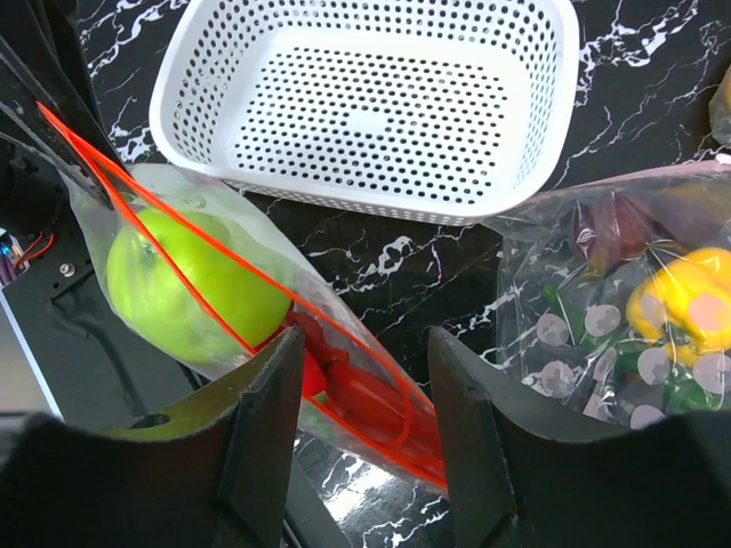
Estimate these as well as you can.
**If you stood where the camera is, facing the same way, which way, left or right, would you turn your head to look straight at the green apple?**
left

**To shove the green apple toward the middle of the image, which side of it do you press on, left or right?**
left

